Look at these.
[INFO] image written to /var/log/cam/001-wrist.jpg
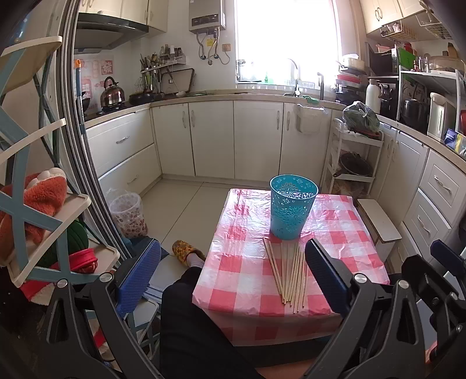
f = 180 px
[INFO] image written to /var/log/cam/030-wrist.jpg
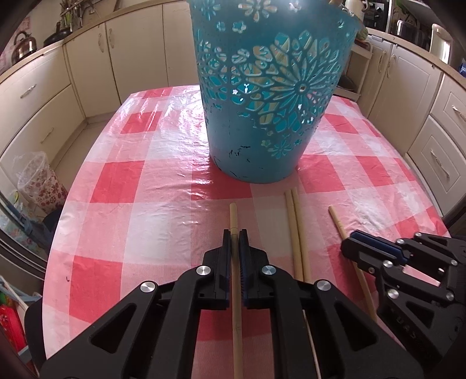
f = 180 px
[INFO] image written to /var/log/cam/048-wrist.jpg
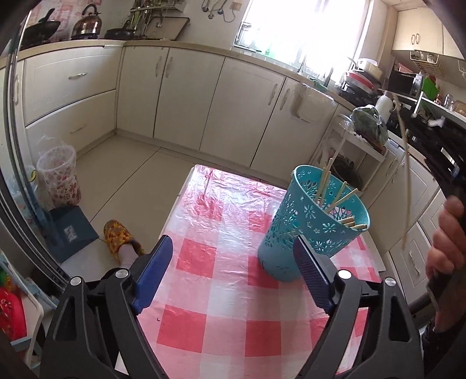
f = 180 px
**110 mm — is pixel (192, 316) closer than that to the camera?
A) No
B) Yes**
A) No

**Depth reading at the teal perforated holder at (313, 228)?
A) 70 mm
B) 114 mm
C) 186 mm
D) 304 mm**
C) 186 mm

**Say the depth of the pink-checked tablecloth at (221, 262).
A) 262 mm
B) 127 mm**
A) 262 mm

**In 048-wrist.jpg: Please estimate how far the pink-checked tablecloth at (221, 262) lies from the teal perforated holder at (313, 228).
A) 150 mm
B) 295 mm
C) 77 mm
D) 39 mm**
A) 150 mm

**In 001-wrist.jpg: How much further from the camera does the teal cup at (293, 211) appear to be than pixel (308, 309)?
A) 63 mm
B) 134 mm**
B) 134 mm

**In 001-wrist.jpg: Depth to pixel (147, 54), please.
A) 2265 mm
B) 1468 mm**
B) 1468 mm

